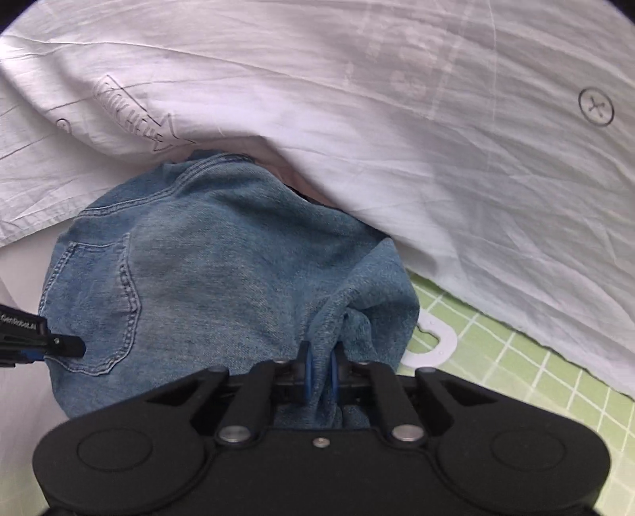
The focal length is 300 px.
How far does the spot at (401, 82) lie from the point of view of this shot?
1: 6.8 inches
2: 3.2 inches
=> 1
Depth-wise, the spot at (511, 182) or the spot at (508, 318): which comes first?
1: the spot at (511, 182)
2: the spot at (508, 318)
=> 1
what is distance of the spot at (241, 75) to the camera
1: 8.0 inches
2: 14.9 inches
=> 1
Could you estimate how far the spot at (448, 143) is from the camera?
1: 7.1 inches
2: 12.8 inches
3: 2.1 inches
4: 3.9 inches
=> 1
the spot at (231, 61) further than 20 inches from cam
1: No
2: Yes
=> 1
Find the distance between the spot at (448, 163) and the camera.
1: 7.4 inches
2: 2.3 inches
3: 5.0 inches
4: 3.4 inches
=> 1
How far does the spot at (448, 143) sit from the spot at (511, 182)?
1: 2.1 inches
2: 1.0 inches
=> 1
